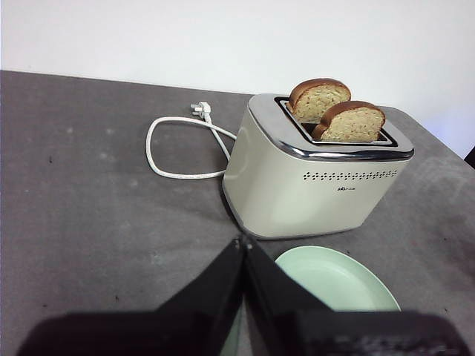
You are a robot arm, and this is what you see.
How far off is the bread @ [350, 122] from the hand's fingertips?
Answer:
35.9cm
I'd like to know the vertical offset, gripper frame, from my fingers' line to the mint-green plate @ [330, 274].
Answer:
Down: 23.5cm
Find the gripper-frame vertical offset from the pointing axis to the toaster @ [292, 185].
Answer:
Down: 9.1cm
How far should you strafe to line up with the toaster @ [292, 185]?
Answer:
Right: 6.5cm
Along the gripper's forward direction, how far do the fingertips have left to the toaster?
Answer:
29.2cm
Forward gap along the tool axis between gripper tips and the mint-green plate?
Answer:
30.0cm
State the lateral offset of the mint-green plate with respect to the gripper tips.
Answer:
Right: 12.8cm
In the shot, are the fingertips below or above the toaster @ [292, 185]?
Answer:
Below
